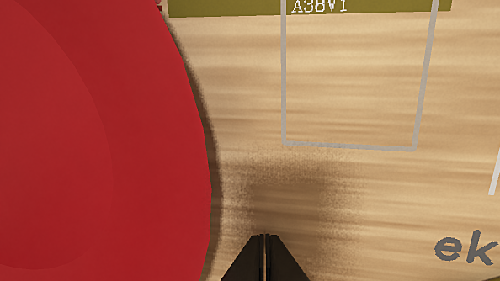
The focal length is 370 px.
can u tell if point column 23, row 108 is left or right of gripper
left
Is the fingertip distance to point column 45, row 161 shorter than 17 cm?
Yes
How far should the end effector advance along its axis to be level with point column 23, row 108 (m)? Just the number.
0.026
